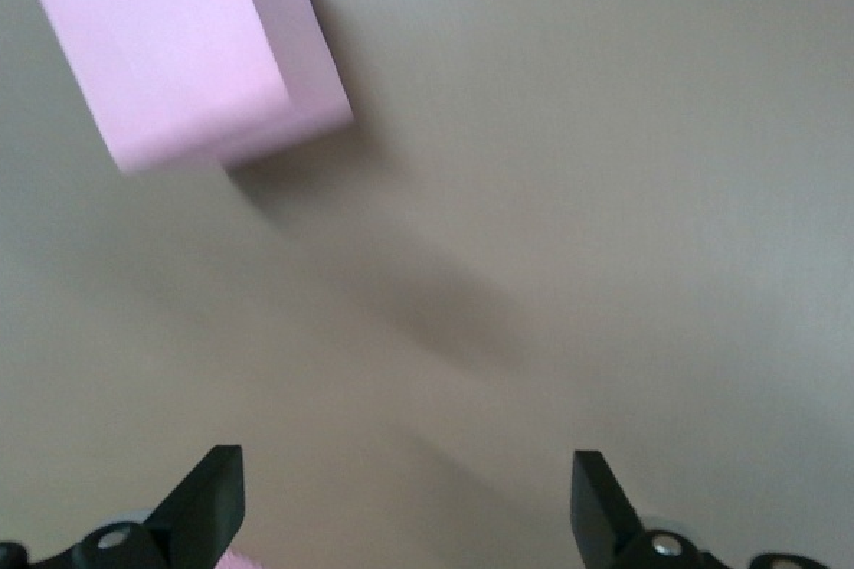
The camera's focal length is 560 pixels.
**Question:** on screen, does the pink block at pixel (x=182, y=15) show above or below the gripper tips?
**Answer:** In the image, the pink block at pixel (x=182, y=15) is above the gripper tips.

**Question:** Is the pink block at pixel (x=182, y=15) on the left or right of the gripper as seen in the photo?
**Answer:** My answer: left.

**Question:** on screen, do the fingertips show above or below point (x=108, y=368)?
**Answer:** In the photo, the fingertips are below point (x=108, y=368).

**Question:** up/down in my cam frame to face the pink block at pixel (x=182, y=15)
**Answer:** Move the hand up.

